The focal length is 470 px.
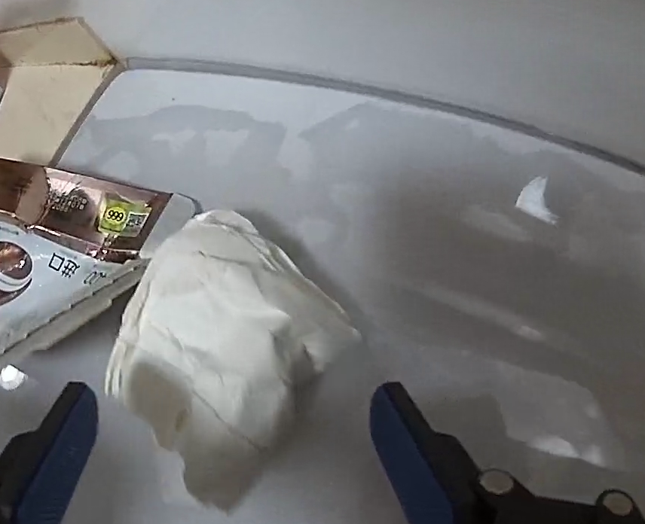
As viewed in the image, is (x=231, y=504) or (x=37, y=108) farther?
(x=37, y=108)

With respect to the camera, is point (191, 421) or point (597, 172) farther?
point (597, 172)

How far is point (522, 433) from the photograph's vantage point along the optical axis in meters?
0.13

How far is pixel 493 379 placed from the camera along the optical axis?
14.1 cm

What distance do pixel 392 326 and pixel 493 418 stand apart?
47 millimetres

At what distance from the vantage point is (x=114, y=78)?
0.25 meters

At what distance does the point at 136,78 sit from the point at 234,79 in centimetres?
7.2

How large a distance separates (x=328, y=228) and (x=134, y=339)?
0.270 feet

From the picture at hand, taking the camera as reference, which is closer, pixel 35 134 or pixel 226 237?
pixel 226 237

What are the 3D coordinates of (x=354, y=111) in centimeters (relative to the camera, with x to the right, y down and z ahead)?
(1.5, -6.4, 19.2)

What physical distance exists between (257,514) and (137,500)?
0.166 ft

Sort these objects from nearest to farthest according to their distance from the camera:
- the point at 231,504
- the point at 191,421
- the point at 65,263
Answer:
the point at 191,421, the point at 231,504, the point at 65,263

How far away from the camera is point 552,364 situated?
0.14 metres

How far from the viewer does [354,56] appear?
0.568ft

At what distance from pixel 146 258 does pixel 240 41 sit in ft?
0.35

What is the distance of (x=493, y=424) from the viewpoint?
0.14 metres

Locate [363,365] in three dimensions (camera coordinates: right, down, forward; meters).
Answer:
(0.014, 0.035, 0.154)

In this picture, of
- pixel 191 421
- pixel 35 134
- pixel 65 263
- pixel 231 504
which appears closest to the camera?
pixel 191 421

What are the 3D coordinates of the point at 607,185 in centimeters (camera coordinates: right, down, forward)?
(11.1, -2.8, 15.1)

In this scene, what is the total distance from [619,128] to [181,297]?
0.16 meters

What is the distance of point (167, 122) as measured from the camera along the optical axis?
22.0 cm

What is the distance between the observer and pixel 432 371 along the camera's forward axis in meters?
0.15

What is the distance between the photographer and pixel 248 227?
14.8cm
